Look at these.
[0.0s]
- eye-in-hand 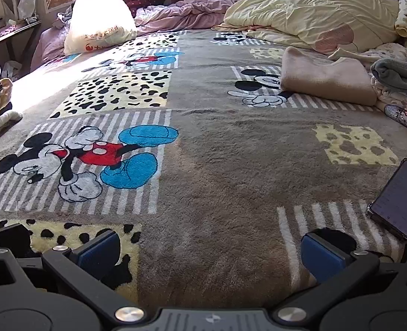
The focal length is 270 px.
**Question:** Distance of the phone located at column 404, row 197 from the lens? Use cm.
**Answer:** 32.3

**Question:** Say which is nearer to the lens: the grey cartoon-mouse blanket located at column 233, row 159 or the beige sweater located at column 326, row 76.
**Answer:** grey cartoon-mouse blanket

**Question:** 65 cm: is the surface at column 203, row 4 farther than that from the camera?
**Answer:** Yep

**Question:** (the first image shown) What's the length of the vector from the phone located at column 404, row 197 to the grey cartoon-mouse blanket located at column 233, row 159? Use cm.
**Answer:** 27.4

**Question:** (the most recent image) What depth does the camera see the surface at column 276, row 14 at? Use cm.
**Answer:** 102.4

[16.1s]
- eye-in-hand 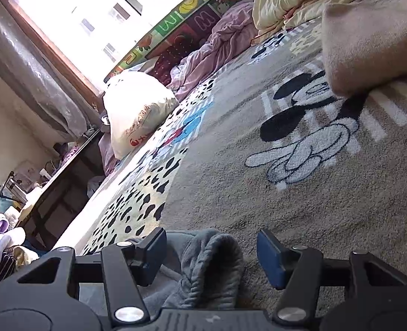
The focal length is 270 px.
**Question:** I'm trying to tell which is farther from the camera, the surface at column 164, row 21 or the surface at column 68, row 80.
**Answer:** surface at column 68, row 80

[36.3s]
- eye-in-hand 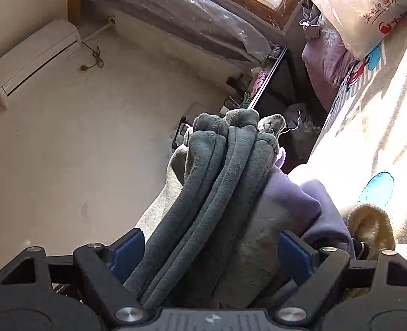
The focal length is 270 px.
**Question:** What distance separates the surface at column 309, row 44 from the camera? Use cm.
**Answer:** 110.5

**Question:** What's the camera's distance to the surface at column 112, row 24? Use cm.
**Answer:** 203.2

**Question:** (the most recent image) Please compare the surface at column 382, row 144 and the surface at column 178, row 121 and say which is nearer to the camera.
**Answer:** surface at column 382, row 144

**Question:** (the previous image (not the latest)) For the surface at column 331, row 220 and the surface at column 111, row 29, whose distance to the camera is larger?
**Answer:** surface at column 111, row 29

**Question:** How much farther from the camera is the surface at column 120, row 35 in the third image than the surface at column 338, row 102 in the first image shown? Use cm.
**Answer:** 150.1

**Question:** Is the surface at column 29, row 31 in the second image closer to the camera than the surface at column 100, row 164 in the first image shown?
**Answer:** Nope

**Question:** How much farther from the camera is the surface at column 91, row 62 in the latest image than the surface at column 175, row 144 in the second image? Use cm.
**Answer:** 125.7

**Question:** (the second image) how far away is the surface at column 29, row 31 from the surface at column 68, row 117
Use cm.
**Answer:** 80.6

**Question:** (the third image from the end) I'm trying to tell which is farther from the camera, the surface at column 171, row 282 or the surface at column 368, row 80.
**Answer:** surface at column 368, row 80

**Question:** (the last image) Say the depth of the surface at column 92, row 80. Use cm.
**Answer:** 183.3

